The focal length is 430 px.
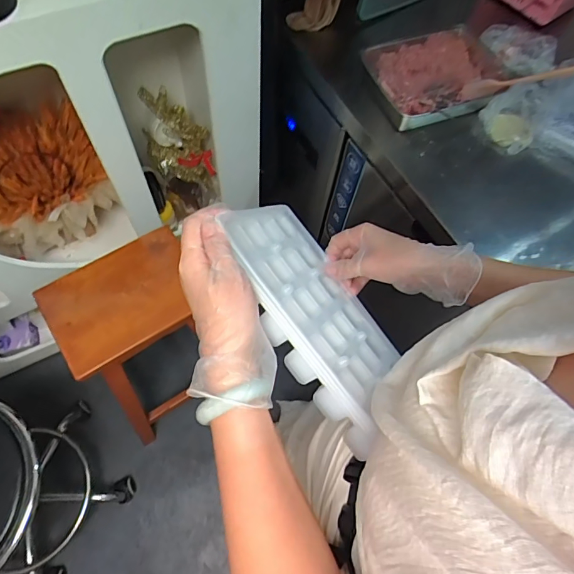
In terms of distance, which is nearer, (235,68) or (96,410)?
(235,68)

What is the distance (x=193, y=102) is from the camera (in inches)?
44.92

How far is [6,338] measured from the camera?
1371 mm

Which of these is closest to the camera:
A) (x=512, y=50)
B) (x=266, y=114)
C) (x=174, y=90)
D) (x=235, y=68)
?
(x=235, y=68)

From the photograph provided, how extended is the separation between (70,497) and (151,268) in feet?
2.338

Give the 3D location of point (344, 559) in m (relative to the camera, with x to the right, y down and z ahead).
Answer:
(0.051, 0.242, 0.380)

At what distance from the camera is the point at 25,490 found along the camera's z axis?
80.9 cm

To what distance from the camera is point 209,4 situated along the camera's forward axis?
2.239 ft

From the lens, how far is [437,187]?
790mm

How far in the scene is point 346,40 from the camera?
0.997 meters

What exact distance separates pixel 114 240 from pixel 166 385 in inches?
20.98

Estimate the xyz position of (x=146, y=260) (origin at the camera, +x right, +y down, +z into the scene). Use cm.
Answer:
(-30.8, -5.9, 94.4)

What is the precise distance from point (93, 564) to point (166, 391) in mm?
524

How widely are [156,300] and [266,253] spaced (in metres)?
0.563

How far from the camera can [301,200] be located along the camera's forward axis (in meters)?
1.336

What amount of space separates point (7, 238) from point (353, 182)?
0.863 meters

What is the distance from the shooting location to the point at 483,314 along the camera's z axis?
30.0 centimetres

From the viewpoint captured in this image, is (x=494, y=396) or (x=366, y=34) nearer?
(x=494, y=396)

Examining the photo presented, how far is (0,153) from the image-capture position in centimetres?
93.2

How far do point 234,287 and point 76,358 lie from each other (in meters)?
0.642

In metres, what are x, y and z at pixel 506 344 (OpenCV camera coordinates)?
(0.123, 0.032, 0.240)

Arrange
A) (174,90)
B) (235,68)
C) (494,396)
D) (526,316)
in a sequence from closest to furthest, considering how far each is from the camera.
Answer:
1. (494,396)
2. (526,316)
3. (235,68)
4. (174,90)

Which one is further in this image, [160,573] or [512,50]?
[160,573]
